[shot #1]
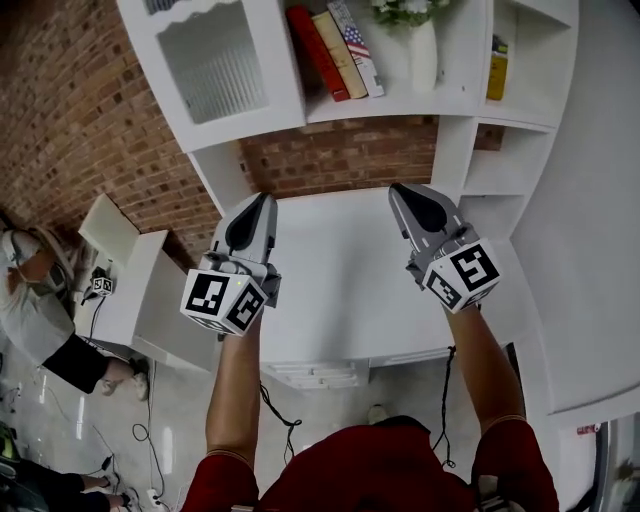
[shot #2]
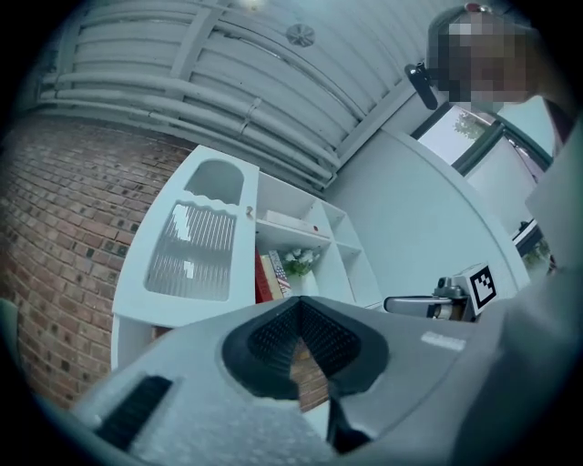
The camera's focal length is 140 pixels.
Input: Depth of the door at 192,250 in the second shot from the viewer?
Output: approximately 276 mm
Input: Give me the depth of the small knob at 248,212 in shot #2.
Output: approximately 427 mm
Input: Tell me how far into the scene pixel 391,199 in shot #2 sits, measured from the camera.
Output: approximately 998 mm
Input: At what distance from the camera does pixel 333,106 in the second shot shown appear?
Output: approximately 1128 mm
